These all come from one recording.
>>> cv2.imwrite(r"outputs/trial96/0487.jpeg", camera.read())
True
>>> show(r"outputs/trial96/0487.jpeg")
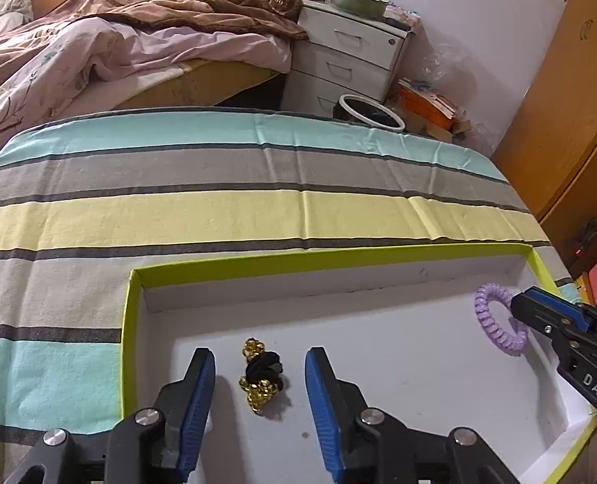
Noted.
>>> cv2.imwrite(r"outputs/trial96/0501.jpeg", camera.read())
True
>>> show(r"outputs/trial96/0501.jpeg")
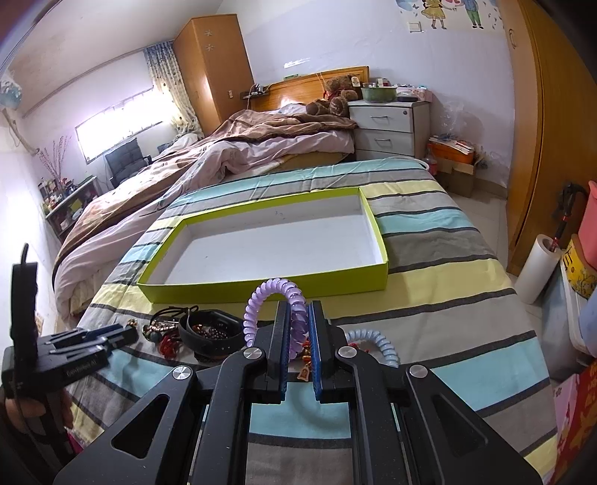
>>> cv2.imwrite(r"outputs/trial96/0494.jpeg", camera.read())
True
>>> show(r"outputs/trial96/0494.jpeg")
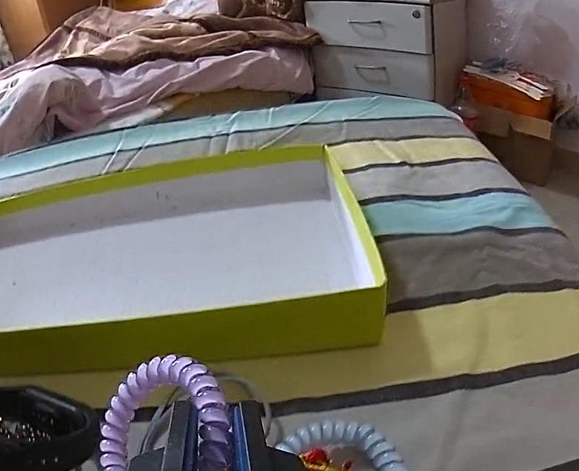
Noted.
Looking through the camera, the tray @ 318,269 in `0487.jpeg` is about 148 mm away.
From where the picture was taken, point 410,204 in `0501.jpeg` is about 296 mm away.
